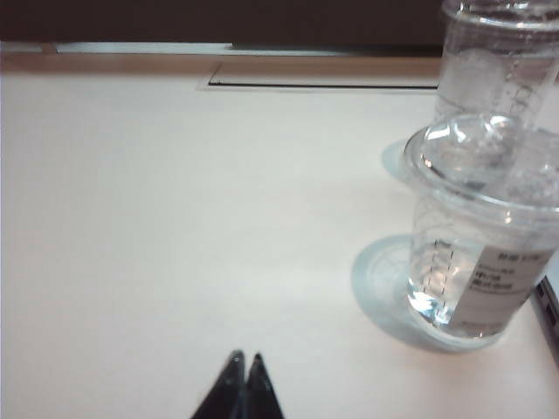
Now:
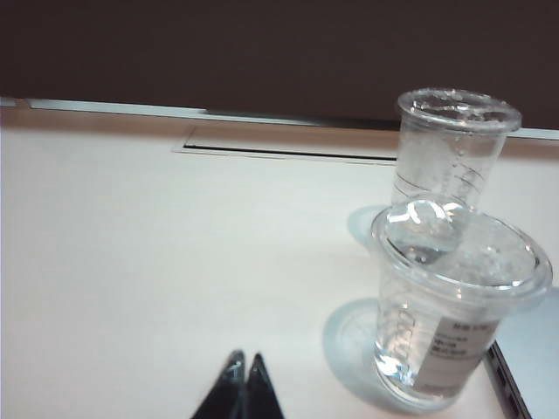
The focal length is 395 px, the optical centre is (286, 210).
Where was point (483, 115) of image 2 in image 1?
[545, 15]
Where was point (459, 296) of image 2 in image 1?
[508, 220]
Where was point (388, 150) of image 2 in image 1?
[428, 78]
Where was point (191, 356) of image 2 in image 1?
[215, 292]
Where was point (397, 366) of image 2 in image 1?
[432, 302]
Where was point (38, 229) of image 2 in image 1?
[65, 170]
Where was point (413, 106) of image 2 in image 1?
[460, 9]
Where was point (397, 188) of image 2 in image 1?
[439, 111]
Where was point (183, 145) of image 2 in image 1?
[208, 82]
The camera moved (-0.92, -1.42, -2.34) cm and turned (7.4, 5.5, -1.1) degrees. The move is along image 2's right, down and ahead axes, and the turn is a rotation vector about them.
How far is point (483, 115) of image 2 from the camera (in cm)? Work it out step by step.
Match in image 1: (545, 15)
Lens distortion: small
With the camera's turn undone = (545, 15) rotated by (-7.4, -5.5, 1.1) degrees = (486, 87)
Shift in y = 87 - 115 = -28 px
Pixels from centre = 87 - 210 = -123 px
Depth = (focal length × move down - pixels from centre × move ahead) / shift = (395 × (-1.42) - (-123) × (-2.34)) / (-28) = (-560.9 - 287.82) / (-28) = -848.72 / (-28) = 30.3 cm
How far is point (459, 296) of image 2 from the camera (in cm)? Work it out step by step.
Match in image 1: (508, 220)
Lens distortion: small
With the camera's turn undone = (508, 220) rotated by (-7.4, -5.5, 1.1) degrees = (462, 274)
Shift in y = 274 - 296 = -22 px
Pixels from centre = 274 - 210 = 64 px
Depth = (focal length × move down - pixels from centre × move ahead) / shift = (395 × (-1.42) - 64 × (-2.34)) / (-22) = (-560.9 - (-149.76)) / (-22) = -411.14 / (-22) = 18.7 cm
